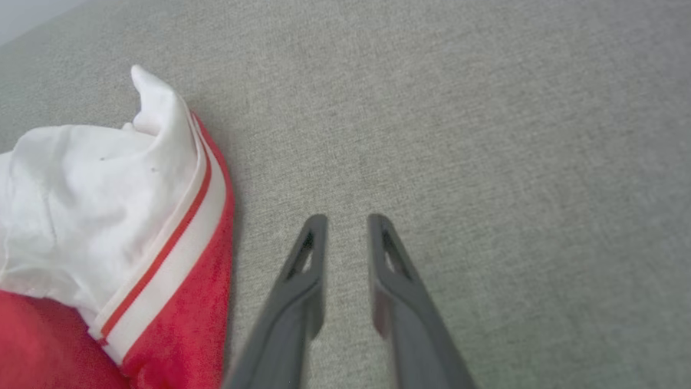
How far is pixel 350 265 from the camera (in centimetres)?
15.6

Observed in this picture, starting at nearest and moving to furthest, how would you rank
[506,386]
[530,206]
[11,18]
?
[506,386], [530,206], [11,18]

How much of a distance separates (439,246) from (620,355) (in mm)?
70

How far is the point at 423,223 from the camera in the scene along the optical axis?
155mm

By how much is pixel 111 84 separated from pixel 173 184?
0.146 m

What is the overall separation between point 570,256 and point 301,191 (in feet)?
0.372

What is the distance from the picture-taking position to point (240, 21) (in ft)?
0.798

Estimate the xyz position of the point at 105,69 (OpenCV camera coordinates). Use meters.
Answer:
(-0.170, -0.089, 0.261)

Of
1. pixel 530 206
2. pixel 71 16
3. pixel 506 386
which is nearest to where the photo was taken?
pixel 506 386

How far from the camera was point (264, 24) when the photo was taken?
234 mm

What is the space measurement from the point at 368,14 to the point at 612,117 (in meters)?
0.135

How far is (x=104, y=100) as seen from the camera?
0.243m

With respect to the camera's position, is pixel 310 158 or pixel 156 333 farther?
pixel 310 158

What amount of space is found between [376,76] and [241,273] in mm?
118

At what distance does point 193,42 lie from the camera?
24.5 cm

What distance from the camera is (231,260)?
169mm

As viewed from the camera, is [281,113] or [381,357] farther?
[281,113]

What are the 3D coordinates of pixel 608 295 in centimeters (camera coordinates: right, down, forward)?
(9.2, 3.6, 12.9)

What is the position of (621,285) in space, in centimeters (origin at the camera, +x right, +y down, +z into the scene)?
(9.7, 3.2, 13.0)

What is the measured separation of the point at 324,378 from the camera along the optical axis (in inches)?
5.60

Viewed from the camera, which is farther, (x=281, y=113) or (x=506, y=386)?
(x=281, y=113)

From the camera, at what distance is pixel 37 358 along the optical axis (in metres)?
0.121

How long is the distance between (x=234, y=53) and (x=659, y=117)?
0.218m
